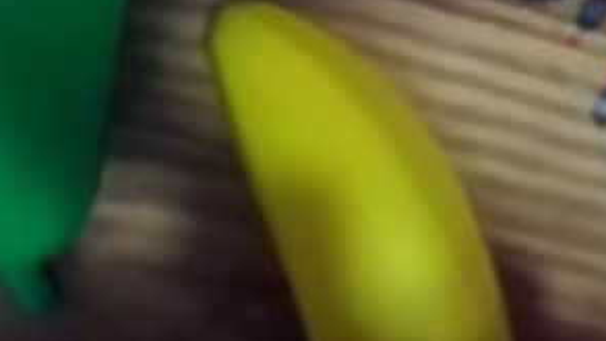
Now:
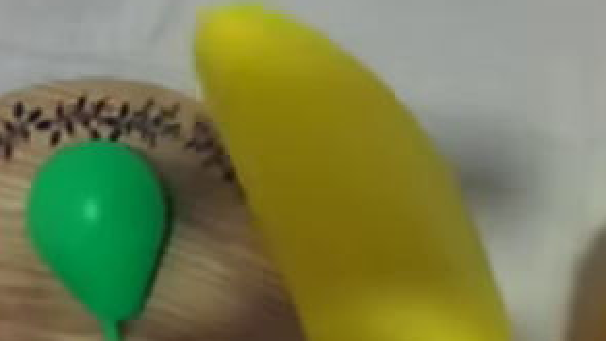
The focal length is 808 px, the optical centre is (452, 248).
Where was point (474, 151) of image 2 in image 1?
out of view
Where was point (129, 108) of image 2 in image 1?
out of view
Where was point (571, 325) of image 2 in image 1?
out of view
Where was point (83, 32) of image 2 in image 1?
out of view
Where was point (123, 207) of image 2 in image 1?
out of view
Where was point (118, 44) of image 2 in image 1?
out of view
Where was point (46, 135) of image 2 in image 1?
out of view
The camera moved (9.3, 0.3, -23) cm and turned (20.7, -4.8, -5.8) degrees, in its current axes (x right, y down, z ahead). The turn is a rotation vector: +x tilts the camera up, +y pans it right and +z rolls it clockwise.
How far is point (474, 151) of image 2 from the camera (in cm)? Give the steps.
Same point in image 1: out of view, so can't triangulate
Depth by eye ~ 38.2 cm
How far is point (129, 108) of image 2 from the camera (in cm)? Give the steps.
Same point in image 1: out of view, so can't triangulate
Depth by eye ~ 35.5 cm
